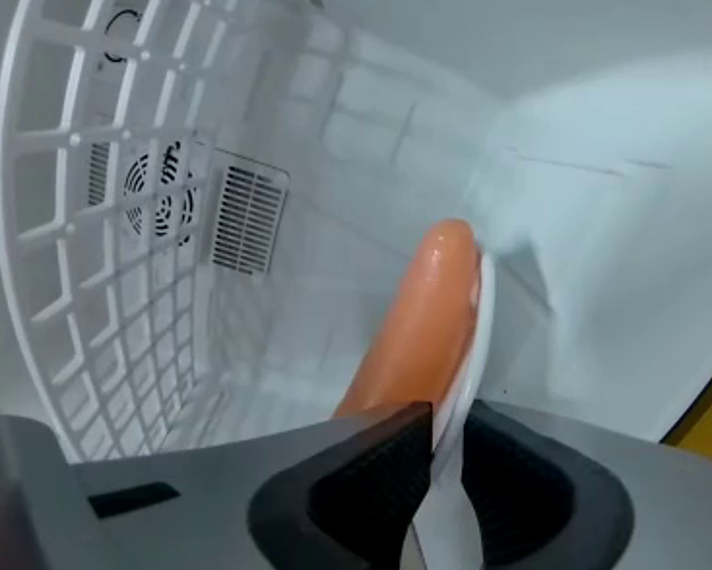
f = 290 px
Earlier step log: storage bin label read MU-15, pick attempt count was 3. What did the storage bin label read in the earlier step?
MU-15

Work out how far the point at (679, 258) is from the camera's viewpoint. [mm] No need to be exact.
49 millimeters

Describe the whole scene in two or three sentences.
A gripper with dark pads holds a thin white item, with a smooth orange sausage-shaped object beside it. Around them are pale white surfaces, with a white grid-like basket or rack on the left and slotted and round vents behind it. A small patch of yellow shows at the right edge.

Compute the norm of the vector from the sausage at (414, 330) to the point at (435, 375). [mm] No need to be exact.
20 millimeters

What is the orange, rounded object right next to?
It is right next to a thin, curved white object held between the gripper's jaws.

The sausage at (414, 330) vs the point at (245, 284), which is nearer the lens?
The sausage at (414, 330)

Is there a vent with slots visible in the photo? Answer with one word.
Yes

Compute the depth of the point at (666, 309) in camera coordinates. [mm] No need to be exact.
53 millimeters

